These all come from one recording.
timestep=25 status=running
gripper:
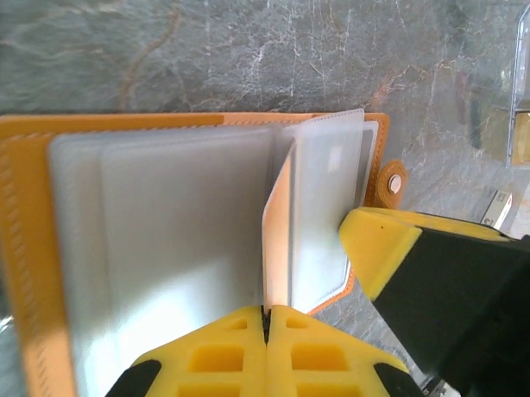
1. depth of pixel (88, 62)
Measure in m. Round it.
0.08
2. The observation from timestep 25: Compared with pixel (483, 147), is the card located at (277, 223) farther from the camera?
no
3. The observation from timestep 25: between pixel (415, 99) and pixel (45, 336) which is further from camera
pixel (415, 99)
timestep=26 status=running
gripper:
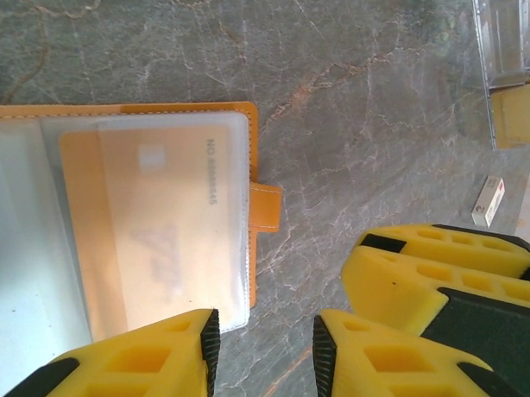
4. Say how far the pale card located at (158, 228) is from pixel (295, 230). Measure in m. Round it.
0.09
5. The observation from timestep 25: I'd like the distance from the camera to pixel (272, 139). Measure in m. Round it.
0.12
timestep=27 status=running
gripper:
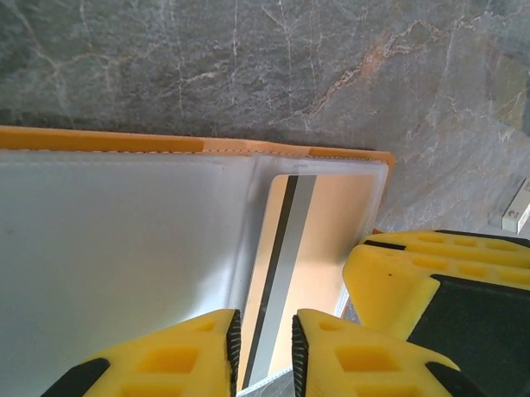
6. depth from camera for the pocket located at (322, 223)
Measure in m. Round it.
0.12
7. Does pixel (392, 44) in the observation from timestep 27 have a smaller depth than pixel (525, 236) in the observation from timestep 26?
yes
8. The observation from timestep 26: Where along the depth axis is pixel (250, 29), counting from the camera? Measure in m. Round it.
0.15
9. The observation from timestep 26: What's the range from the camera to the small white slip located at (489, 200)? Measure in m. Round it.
0.40
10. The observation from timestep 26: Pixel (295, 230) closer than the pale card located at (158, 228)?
no
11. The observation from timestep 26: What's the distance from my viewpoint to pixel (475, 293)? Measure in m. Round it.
0.10
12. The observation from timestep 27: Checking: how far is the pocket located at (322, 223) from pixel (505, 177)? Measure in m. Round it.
0.28
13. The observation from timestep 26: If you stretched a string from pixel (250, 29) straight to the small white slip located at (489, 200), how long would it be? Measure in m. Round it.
0.38
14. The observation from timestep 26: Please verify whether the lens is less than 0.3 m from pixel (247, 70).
yes
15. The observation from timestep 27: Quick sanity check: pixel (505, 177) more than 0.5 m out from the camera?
no
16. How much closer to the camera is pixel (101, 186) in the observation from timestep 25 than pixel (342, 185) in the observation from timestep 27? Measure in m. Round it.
0.04
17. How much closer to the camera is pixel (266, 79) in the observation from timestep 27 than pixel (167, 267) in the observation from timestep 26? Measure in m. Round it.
0.03
